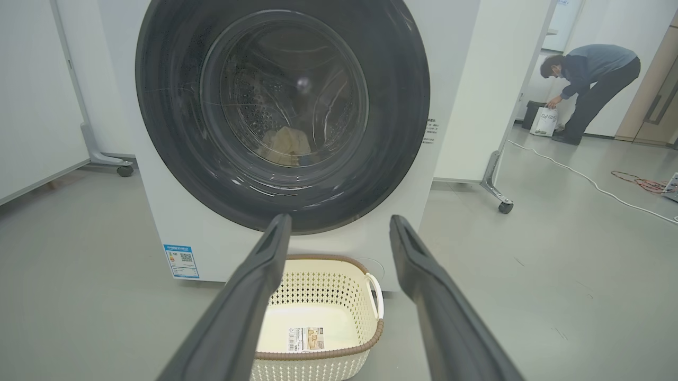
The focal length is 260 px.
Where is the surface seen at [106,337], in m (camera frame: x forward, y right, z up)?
(0.502, -0.475, -0.314)

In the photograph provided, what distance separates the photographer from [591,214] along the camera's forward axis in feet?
3.884

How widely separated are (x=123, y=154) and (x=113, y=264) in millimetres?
705

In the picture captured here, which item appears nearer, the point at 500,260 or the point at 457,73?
the point at 457,73

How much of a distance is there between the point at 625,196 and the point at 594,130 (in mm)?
2121

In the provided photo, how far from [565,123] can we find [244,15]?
3.574 meters

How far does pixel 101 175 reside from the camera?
110.9cm

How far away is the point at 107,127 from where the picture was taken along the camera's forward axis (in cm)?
109.3

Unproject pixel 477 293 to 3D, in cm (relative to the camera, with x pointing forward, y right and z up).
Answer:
(69.5, 37.9, -29.6)

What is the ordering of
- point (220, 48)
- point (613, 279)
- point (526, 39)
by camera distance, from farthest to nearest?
point (526, 39) → point (613, 279) → point (220, 48)

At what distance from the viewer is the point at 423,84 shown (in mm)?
386

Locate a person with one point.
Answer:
(592,69)

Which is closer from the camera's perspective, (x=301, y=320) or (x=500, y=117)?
(x=301, y=320)

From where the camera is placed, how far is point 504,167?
1.673m

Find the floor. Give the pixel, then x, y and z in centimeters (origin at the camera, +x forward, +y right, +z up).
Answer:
(576,205), at (126.2, 120.1, -10.1)

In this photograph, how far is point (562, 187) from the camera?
4.762 ft

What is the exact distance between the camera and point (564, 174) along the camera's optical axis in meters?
1.658

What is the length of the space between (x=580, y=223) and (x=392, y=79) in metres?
1.246

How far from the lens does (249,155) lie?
50.9 cm
